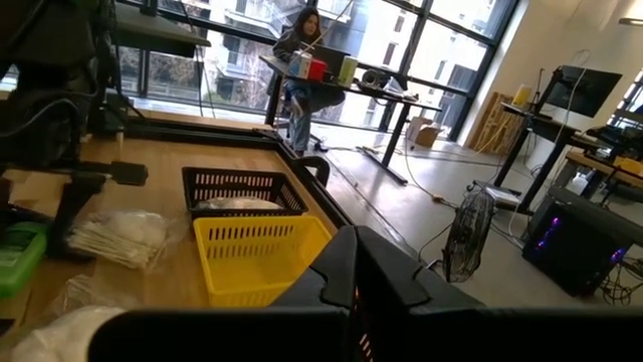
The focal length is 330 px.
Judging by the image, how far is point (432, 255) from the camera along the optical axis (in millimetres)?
2177

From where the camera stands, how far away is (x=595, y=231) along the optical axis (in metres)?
2.15

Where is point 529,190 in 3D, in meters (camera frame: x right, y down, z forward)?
(1.919, 0.092, 3.067)

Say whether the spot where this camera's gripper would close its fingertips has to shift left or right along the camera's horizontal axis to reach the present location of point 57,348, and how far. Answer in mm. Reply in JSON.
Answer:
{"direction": "left", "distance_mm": 198}

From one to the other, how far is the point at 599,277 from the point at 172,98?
13.052 ft

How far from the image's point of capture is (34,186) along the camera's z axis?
0.41 m

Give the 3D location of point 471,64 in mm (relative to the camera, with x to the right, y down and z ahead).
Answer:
(2142, -1728, 4818)

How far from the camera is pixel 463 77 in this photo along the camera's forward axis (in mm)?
4859

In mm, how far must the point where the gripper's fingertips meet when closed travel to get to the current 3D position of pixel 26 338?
267

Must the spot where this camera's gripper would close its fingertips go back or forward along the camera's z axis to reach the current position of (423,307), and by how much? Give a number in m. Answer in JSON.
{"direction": "back", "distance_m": 0.053}

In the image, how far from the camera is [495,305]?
6.134 feet

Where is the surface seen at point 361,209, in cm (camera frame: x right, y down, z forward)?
(25.7, 22.3, 252.0)

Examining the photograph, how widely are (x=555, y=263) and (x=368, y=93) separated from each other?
6.210 feet

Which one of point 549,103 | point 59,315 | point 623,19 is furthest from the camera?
point 623,19

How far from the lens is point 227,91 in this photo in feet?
11.59

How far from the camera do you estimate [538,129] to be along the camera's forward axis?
116.81 inches

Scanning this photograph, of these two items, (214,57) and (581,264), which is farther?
(214,57)

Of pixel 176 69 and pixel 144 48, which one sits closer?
pixel 144 48

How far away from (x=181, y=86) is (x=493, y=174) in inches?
161.03

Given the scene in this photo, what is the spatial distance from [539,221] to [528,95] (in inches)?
53.93

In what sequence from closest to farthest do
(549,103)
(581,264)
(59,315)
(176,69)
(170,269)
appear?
(59,315) < (170,269) < (581,264) < (549,103) < (176,69)

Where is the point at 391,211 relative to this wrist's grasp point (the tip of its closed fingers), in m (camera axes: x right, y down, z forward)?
(0.499, 0.229, 2.511)

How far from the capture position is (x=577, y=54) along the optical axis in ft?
15.07

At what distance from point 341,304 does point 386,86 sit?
121.57 inches

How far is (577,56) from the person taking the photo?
459.2 centimetres

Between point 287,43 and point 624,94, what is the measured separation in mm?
4428

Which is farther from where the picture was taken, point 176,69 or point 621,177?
point 176,69
